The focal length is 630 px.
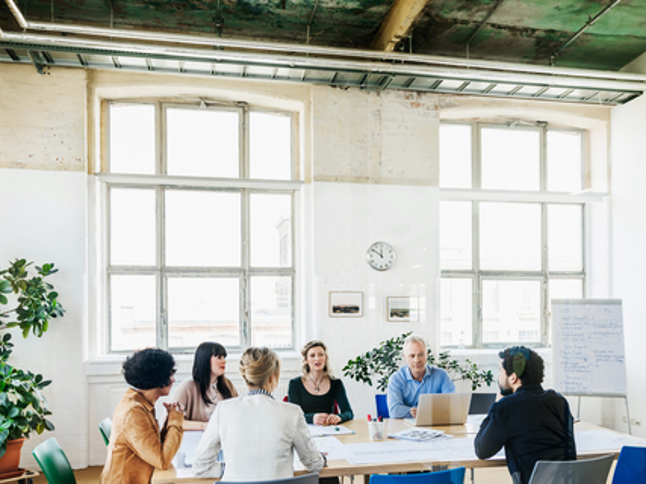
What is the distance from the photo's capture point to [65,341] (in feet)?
20.3

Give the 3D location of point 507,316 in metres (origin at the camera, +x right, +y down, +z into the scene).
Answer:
(2.22, 0.90, 7.46)

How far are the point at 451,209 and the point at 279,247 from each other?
209cm

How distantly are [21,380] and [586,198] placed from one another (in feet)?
20.0

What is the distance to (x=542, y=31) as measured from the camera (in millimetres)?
6275

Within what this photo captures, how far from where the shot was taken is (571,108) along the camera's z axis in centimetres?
732

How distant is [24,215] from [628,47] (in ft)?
21.1

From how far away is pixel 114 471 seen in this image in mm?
2901

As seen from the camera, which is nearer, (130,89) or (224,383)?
(224,383)

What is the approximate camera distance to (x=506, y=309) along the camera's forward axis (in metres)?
7.47

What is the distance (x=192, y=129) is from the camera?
692cm

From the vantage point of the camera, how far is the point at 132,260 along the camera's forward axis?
22.1 ft

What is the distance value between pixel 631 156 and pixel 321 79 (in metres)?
3.57

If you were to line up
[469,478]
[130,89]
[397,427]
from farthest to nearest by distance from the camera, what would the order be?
[130,89]
[469,478]
[397,427]

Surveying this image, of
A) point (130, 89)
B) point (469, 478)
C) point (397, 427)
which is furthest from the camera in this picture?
point (130, 89)

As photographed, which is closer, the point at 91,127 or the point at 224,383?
the point at 224,383

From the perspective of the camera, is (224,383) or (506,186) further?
(506,186)

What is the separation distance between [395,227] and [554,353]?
2.11m

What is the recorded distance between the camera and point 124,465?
2.90 m

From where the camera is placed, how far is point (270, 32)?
648 cm

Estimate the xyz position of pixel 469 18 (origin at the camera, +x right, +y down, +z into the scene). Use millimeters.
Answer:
(1418, -2152, 6012)

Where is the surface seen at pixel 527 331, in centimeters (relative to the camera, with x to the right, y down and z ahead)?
(247, 109, 749)

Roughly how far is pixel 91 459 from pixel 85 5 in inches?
168
